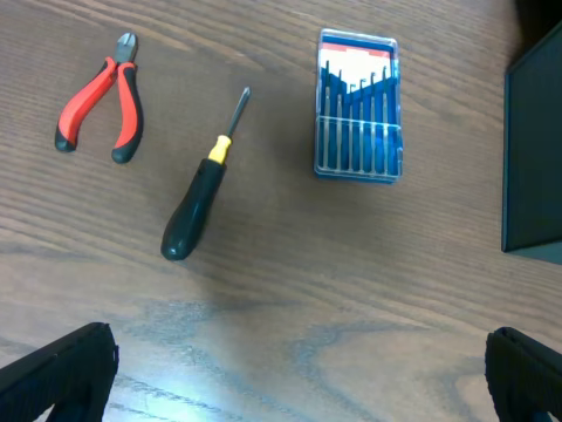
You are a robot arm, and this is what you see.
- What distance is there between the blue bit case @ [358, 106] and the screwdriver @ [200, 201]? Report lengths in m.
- My estimate is 0.152 m.
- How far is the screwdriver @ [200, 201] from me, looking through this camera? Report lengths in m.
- I'd say 0.275 m.
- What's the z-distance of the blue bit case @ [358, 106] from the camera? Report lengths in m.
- 0.316 m.
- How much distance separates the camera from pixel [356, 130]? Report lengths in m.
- I'd estimate 0.306 m.
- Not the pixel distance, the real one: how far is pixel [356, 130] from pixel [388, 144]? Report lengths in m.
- roughly 0.028 m
